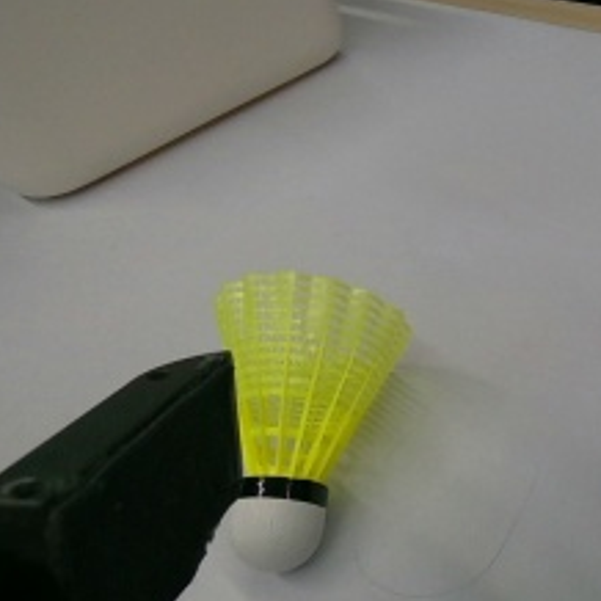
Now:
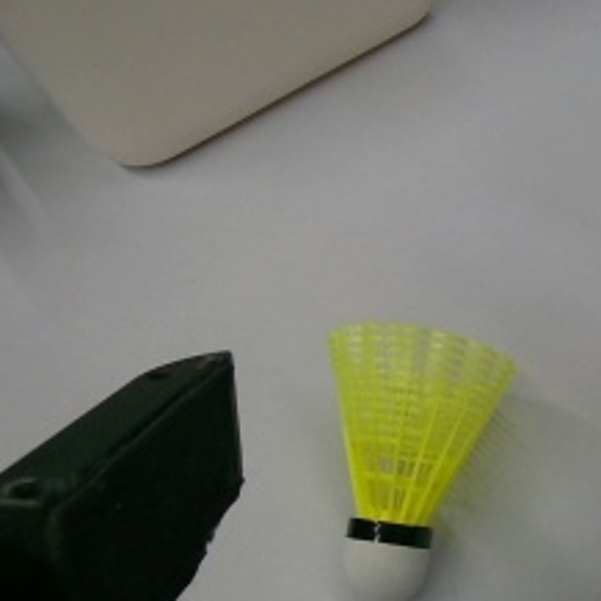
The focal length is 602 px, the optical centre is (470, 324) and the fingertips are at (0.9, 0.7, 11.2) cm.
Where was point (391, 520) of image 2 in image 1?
[278, 475]
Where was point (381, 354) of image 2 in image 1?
[262, 304]
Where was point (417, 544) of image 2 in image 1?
[310, 500]
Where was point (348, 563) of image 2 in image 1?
[234, 523]
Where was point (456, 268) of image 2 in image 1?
[360, 257]
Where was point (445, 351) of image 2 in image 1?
[327, 297]
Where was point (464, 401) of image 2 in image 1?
[351, 348]
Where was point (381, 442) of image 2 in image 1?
[266, 394]
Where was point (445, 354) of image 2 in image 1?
[327, 299]
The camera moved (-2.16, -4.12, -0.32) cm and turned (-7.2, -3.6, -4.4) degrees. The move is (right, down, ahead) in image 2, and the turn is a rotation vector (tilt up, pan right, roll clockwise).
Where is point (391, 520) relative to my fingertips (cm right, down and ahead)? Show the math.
Match in image 1: (278, 475)
Lens distortion: small
Without the rotation = (278, 475) rotated by (7.2, 3.6, 4.4) degrees = (315, 382)
Shift in y = 382 - 520 = -138 px
Pixels from centre = 382 - 324 = 58 px
Depth = (focal length · move down - pixels from centre · move ahead) / shift = (602 · (-4.12) - 58 · (-0.32)) / (-138) = (-2480.24 - (-18.56)) / (-138) = -2461.68 / (-138) = 17.8 cm
Right of the camera = (x - centre x) · depth / focal length = (391 - 470) · 17.8 / 602 = -2.3 cm
Down from the camera = (y - centre y) · depth / focal length = (520 - 324) · 17.8 / 602 = 5.8 cm
Offset = (right, down, depth) - fingertips = (-2.3, 5.8, 17.8) - (0.9, 0.7, 11.2) = (-3.2, 5.1, 6.6) cm
If I closed now, would that point be between the fingertips? no
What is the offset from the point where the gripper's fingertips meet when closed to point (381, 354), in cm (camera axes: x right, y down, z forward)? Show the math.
Match in image 1: (262, 304)
Lens distortion: small
Without the rotation = (262, 304) rotated by (7.2, 3.6, 4.4) degrees = (306, 214)
Shift in y = 214 - 354 = -140 px
Pixels from centre = 214 - 324 = -110 px
Depth = (focal length · move down - pixels from centre · move ahead) / shift = (602 · (-4.12) - (-110) · (-0.32)) / (-140) = (-2480.24 - 35.2) / (-140) = -2515.44 / (-140) = 18.0 cm
Right of the camera = (x - centre x) · depth / focal length = (381 - 470) · 18.0 / 602 = -2.7 cm
Down from the camera = (y - centre y) · depth / focal length = (354 - 324) · 18.0 / 602 = 0.9 cm
Offset = (right, down, depth) - fingertips = (-2.7, 0.9, 18.0) - (0.9, 0.7, 11.2) = (-3.6, 0.2, 6.8) cm
If I closed now, would that point be between the fingertips? no
